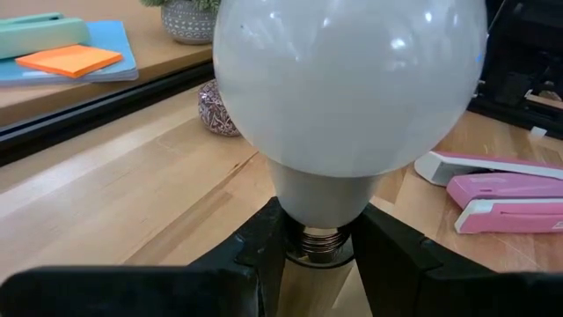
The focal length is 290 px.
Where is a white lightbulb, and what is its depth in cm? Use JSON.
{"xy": [347, 74], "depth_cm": 5.3}
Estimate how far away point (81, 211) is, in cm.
19.5
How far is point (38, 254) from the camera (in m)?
0.168
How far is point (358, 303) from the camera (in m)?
0.169
